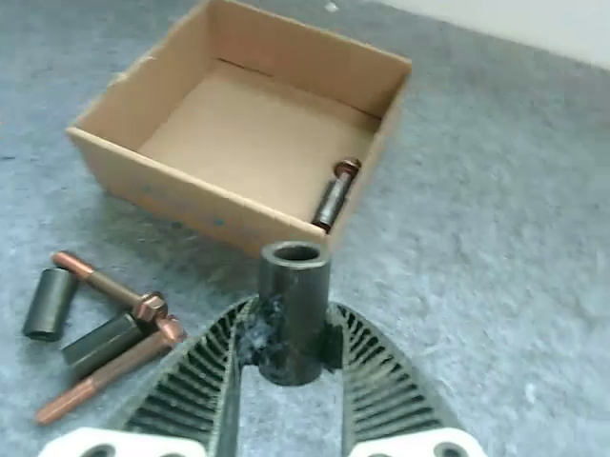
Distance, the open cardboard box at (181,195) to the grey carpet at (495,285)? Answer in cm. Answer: 18.7 centimeters.
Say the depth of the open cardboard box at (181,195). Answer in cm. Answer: 23.0 centimeters.
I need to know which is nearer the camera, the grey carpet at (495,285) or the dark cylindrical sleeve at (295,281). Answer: The dark cylindrical sleeve.
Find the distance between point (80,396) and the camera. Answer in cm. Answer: 20.1 centimeters.
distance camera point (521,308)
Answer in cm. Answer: 24.9 centimeters.
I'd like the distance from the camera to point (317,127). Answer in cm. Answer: 31.5 centimeters.
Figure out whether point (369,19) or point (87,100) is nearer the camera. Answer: Point (87,100).
